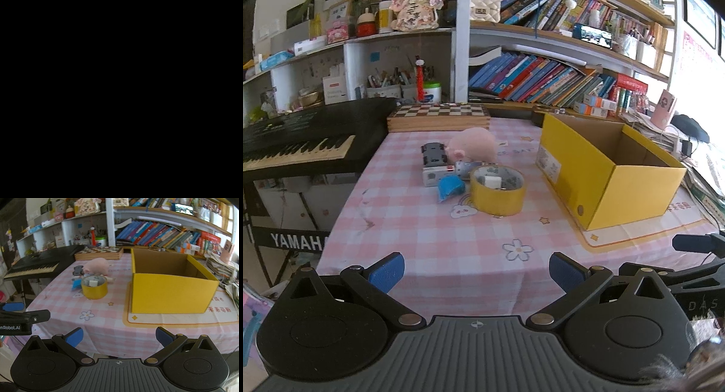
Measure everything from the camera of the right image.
### Edge to edge, how wide is the dark toy car at (x=433, y=153)?
The dark toy car at (x=433, y=153): about 0.042 m.

